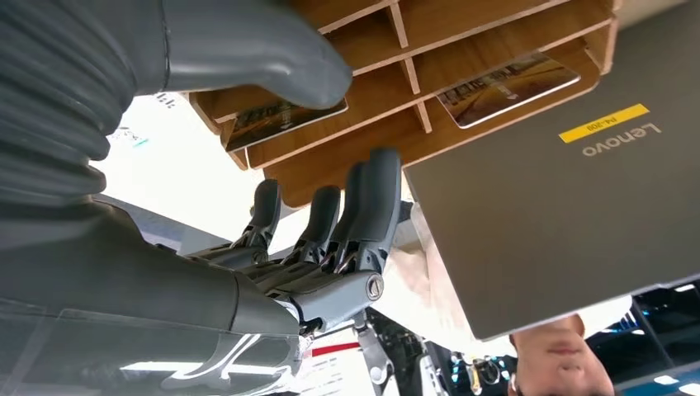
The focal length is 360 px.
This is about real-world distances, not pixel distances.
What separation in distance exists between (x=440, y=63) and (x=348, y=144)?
0.234 feet

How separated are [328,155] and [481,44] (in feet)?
0.350

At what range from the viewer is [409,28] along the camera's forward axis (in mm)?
171

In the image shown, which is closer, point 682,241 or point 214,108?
point 214,108

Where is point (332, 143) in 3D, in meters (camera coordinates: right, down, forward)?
(-0.010, -0.038, 0.228)

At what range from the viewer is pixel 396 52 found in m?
0.169

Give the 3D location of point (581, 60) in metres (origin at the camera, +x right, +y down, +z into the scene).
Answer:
(0.127, -0.078, 0.192)

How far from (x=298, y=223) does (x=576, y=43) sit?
1.561ft

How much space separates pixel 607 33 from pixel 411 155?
0.113 meters

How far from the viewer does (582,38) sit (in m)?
0.195

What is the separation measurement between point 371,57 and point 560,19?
100mm

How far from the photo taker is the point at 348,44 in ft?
0.574

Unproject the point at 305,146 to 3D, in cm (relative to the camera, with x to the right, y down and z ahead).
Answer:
(-2.4, -3.1, 19.9)

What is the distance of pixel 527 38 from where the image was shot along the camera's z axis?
18.2 cm

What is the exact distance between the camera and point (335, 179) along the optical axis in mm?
220

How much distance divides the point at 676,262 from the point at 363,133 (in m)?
0.236

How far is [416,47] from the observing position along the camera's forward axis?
16.8 cm

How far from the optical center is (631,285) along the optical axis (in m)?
0.247

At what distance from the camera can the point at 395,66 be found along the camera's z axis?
0.198m
